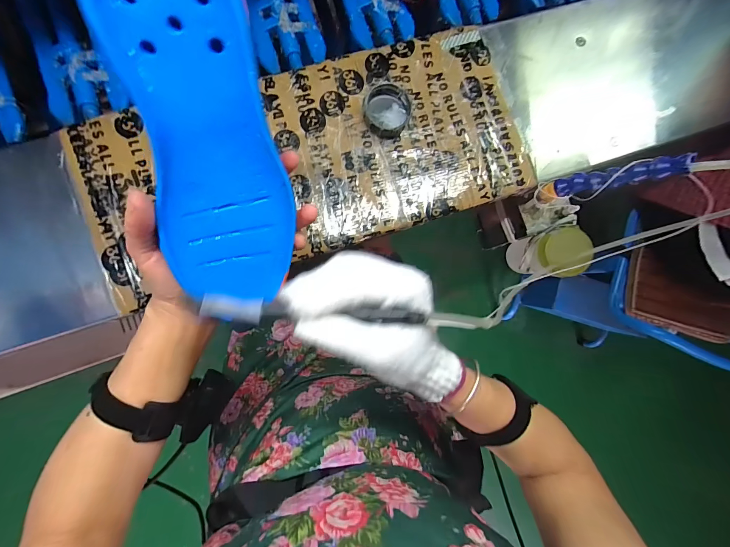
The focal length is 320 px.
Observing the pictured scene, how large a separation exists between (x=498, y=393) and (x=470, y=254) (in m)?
0.85

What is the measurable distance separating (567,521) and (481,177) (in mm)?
380

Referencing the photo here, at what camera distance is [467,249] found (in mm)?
1091

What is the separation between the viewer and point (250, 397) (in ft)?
1.44

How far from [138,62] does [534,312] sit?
121.3 centimetres

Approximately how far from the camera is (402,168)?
16.67 inches

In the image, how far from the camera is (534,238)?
50.2cm

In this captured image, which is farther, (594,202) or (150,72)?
(594,202)

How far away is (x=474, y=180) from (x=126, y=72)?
38.5cm

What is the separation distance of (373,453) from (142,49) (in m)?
0.37

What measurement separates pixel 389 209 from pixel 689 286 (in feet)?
2.33

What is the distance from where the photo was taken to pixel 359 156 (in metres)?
0.42

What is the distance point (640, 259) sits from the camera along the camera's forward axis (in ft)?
2.38

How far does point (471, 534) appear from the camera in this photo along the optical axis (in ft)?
0.66

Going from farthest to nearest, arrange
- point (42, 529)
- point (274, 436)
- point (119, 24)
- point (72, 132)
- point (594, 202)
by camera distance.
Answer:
point (594, 202), point (72, 132), point (274, 436), point (42, 529), point (119, 24)

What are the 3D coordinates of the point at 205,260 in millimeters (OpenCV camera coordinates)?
(-124, -10, 246)

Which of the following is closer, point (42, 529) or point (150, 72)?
point (150, 72)

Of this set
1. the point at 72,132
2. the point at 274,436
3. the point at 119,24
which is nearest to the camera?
the point at 119,24

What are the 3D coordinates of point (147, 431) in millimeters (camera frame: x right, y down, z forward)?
(-189, 138, 274)

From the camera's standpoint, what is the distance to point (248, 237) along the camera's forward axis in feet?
0.83

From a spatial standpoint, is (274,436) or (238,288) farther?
(274,436)

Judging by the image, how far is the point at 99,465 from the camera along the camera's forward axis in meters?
0.26

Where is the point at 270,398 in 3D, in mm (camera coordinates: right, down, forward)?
(-124, 164, 413)
